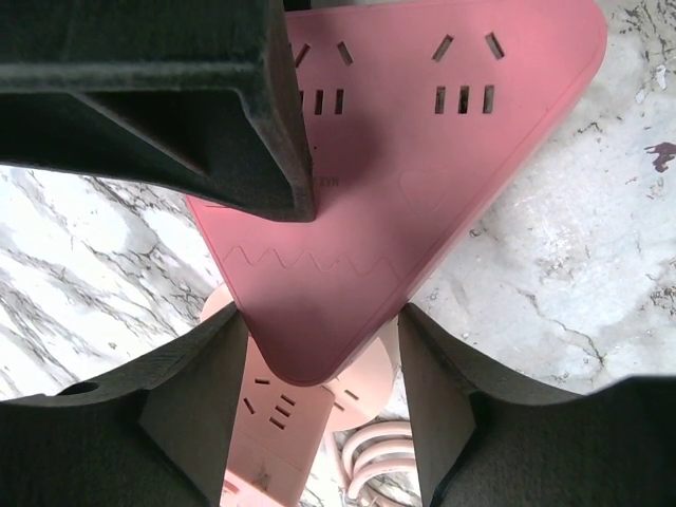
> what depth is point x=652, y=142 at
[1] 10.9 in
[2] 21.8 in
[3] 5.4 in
[3] 5.4 in
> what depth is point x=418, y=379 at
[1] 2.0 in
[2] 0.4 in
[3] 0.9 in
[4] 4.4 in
[4] 4.4 in
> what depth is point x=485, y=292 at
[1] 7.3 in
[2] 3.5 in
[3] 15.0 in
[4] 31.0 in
[1] 7.3 in
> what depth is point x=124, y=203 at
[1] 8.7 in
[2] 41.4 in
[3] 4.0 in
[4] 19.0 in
[1] 8.7 in
